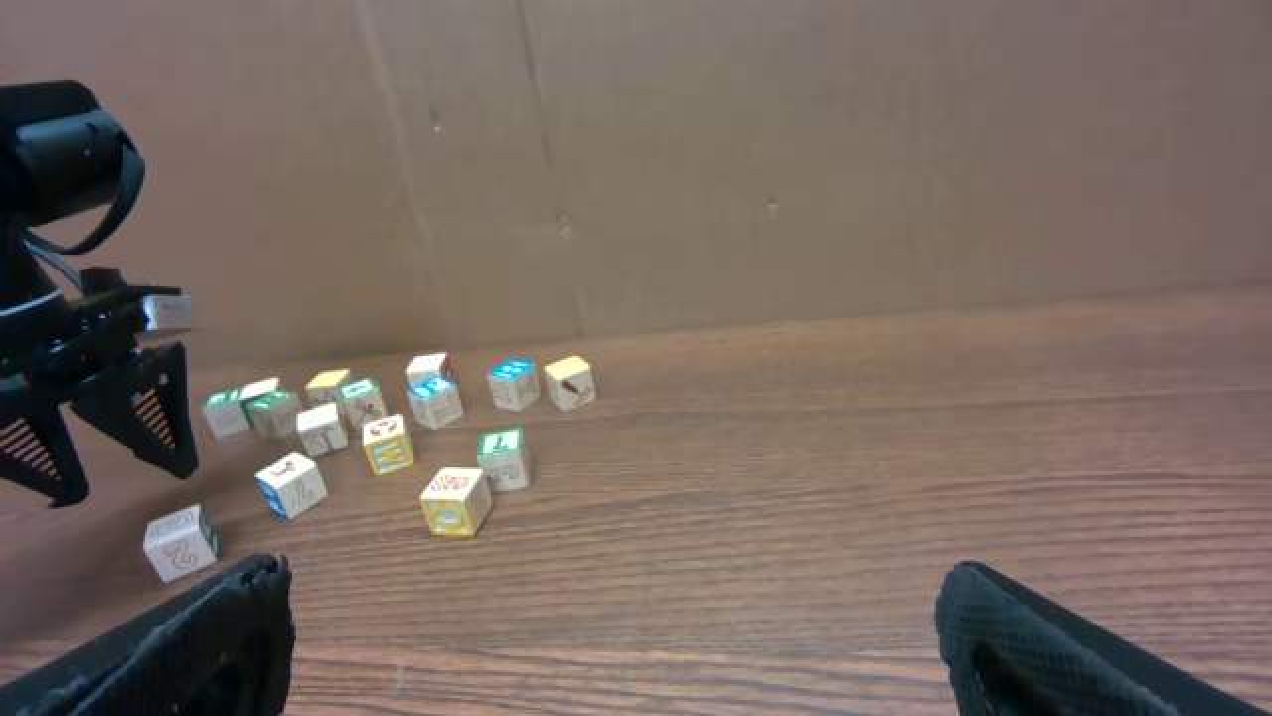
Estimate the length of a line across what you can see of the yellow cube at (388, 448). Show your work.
Actual size ≈ 4.1 cm
Edges: (380, 418), (395, 470)
Size in pixels = √((395 - 380)² + (470 - 418)²) = 54 px
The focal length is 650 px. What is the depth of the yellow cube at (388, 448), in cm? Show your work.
Depth = focal length × actual size / size in pixels = 650 × 4.1 / 54 = 49.4 cm
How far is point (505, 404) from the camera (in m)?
0.540
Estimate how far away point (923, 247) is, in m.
0.574
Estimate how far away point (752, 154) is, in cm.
56.0
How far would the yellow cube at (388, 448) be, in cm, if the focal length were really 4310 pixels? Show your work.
Depth = focal length × actual size / size in pixels = 4310 × 4.1 / 54 = 327.2 cm
